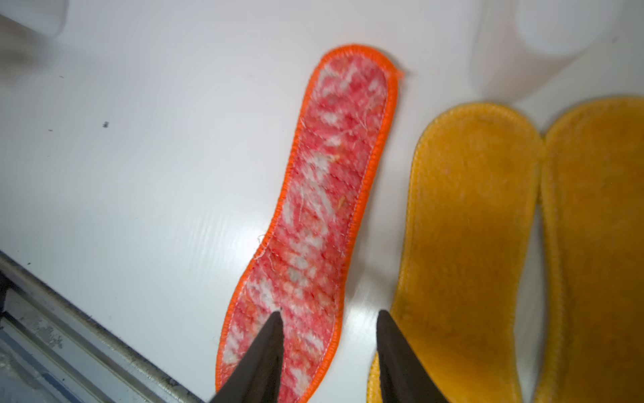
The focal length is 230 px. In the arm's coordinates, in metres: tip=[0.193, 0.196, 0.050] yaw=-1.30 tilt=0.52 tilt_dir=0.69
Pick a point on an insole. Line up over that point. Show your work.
Insole: at (479, 148)
Going straight down, the gripper lands at: (342, 293)
Gap right in the image: about 0.070 m
Gap up in the image: about 0.074 m
Image right, in the arm's axes = (cos(yaw), sin(yaw)) = (cos(-1.30), sin(-1.30)) = (0.267, -0.964)
Image up, in the arm's axes = (-sin(yaw), cos(yaw)) = (0.964, 0.267)
Move = gap right * image right + gap up * image up = 0.070 * (0.267, -0.964) + 0.074 * (0.964, 0.267) = (0.090, -0.048) m
Goal = tip + move = (0.193, 0.196) + (0.090, -0.048) = (0.283, 0.148) m
Length of the move = sqrt(0.090^2 + (-0.048)^2) = 0.102 m
Lined up already (within 0.02 m)? 0.102 >= 0.02, so no
